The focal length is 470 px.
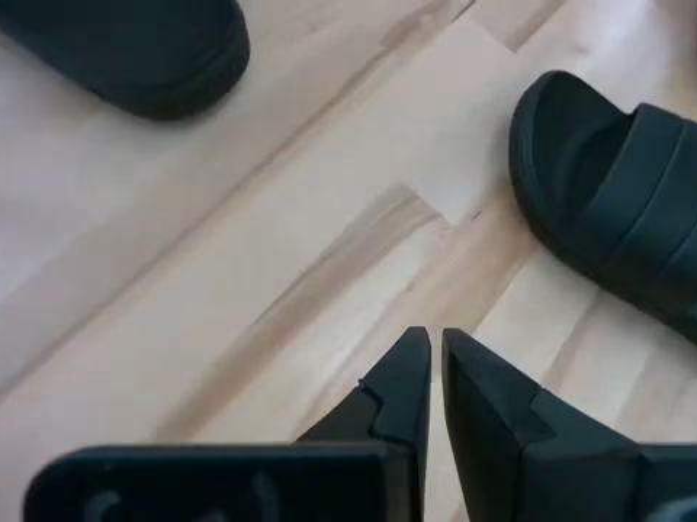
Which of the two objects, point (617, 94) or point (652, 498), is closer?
point (652, 498)

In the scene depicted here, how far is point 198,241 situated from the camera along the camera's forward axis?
23.6 centimetres

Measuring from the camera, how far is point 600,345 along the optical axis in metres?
0.257

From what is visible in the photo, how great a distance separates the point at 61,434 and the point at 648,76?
1.343 ft

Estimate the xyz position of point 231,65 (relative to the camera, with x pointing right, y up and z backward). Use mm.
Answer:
(-58, 98, -243)

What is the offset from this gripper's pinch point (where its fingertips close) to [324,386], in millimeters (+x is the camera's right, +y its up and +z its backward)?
(-31, -40, -120)

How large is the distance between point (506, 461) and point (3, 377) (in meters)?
0.222

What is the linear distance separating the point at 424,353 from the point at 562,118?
0.230m

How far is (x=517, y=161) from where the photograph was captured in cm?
25.4

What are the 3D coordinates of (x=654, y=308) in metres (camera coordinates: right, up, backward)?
(0.171, -0.026, -0.247)

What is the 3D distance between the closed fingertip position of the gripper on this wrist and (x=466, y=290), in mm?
152

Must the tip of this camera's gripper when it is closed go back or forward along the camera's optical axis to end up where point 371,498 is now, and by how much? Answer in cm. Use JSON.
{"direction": "back", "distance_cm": 7.3}

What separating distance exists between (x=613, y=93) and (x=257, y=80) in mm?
237

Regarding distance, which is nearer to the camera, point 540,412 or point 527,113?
point 540,412

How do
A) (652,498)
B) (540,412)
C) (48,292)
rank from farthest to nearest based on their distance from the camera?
(48,292), (540,412), (652,498)

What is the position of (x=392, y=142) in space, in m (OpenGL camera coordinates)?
(0.026, 0.068, -0.269)

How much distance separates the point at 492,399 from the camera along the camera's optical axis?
0.223 ft

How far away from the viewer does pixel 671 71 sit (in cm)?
32.5

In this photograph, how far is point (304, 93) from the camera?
267mm

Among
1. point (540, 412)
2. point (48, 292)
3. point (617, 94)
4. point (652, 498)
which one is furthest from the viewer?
point (617, 94)

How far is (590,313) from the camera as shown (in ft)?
0.856

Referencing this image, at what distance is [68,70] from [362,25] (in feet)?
0.520

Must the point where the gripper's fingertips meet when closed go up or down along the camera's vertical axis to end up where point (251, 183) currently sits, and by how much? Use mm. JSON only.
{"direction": "up", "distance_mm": 61}

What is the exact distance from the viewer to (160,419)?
8.39 inches

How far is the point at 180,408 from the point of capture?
0.216 meters

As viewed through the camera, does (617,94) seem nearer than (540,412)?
No
